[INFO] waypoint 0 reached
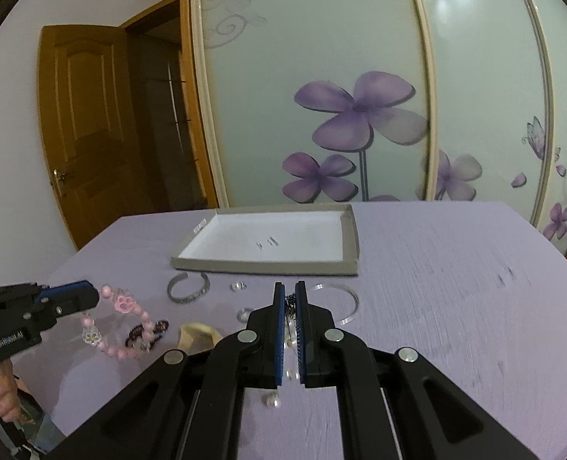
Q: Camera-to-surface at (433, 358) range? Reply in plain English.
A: I'd estimate 17.7 cm.
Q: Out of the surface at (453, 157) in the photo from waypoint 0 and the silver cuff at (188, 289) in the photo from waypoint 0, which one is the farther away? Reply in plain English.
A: The surface at (453, 157) in the photo from waypoint 0 is deeper.
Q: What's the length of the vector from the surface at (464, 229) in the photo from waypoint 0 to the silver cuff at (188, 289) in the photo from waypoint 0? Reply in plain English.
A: roughly 50.3 cm
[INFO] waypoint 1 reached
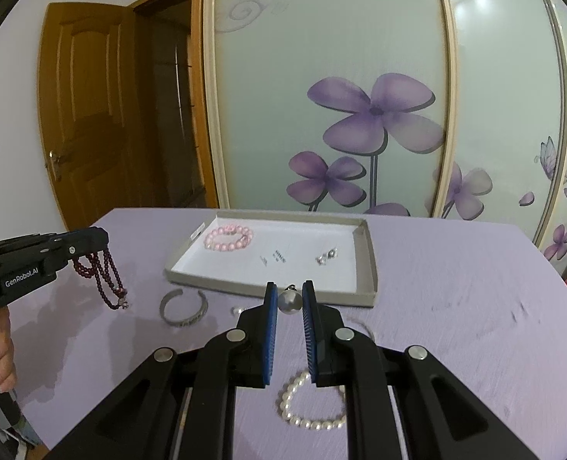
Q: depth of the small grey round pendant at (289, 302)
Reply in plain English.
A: About 12.0 cm.
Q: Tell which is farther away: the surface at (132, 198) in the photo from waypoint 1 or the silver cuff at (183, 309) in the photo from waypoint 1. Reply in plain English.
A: The surface at (132, 198) in the photo from waypoint 1 is more distant.
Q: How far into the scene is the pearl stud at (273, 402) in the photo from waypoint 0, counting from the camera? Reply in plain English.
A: Approximately 16.8 cm.
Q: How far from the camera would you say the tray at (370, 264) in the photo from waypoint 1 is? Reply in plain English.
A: 32.5 cm.
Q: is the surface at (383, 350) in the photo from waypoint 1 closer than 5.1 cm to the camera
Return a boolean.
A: False
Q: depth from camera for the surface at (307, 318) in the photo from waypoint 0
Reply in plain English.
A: I'd say 9.1 cm.
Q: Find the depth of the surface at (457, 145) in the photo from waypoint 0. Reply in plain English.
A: Roughly 70.4 cm.
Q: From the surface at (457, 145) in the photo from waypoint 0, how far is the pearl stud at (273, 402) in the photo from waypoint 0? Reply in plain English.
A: roughly 99.5 cm
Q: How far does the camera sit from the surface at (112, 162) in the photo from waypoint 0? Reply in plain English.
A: Estimated at 128.0 cm.
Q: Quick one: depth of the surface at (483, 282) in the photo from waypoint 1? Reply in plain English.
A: Roughly 27.3 cm from the viewpoint.
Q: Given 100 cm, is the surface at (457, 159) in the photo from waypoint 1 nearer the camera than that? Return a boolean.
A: True
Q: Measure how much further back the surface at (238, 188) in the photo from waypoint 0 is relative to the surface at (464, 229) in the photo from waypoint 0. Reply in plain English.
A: Close to 54.8 cm.
